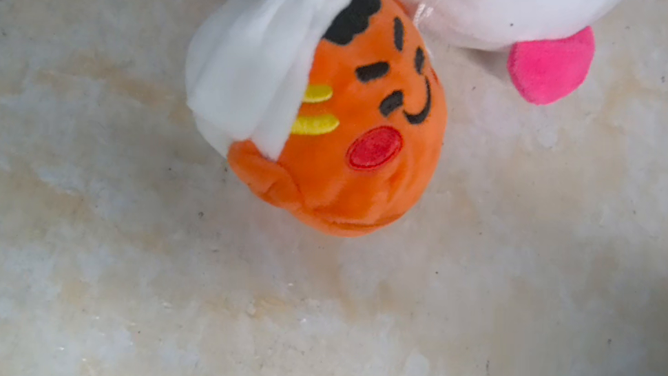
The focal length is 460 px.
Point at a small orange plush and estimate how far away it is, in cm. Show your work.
Pixel: (350, 174)
Edge pixels: (292, 213), (425, 50)
Size in pixels = sqrt((425 - 292)^2 + (213 - 50)^2) = 210 px
Physical size ≈ 6.8 cm
Depth = focal length * physical size / size in pixels = 460 * 6.8 / 210 = 14.9 cm
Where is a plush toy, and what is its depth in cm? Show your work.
Pixel: (314, 85)
Edge pixels: (221, 6), (441, 143)
Size in pixels = sqrt((441 - 221)^2 + (143 - 6)^2) = 259 px
Physical size ≈ 8.4 cm
Depth = focal length * physical size / size in pixels = 460 * 8.4 / 259 = 14.9 cm
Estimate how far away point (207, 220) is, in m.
0.19
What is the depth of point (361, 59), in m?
0.14
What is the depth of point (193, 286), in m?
0.18
